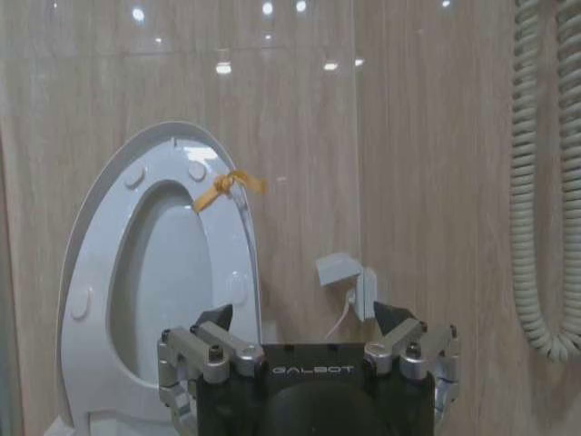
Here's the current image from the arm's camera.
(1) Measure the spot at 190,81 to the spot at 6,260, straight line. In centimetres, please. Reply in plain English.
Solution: The Euclidean distance from the spot at 190,81 to the spot at 6,260 measures 66.7 cm.
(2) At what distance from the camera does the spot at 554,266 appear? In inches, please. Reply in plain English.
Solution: The camera is separated from the spot at 554,266 by 10.4 in.
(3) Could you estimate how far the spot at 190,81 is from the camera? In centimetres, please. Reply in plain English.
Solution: Looking through the camera, the spot at 190,81 is about 87.4 cm away.
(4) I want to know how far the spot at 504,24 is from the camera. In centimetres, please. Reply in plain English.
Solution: Along the camera's viewing axis, the spot at 504,24 is 34.0 cm out.
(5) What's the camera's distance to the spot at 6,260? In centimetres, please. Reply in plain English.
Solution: The z-distance from the camera to the spot at 6,260 is 86.2 cm.
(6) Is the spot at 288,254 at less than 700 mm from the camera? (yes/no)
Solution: No.
